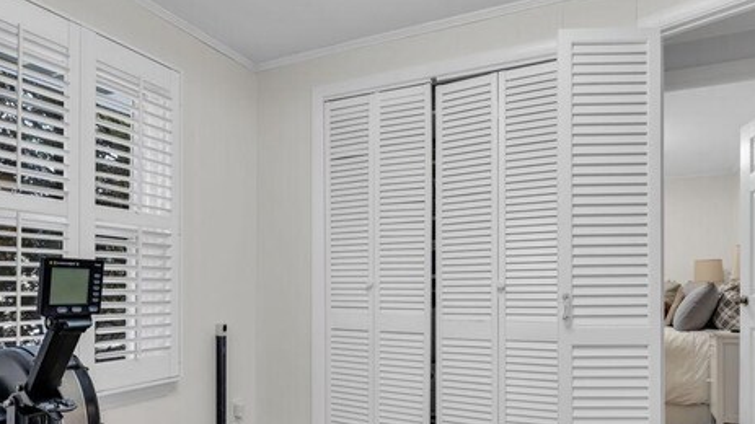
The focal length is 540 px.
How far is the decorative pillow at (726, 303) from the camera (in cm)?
425.0
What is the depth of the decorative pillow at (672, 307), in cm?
498.4
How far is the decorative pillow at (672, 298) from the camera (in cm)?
538.3
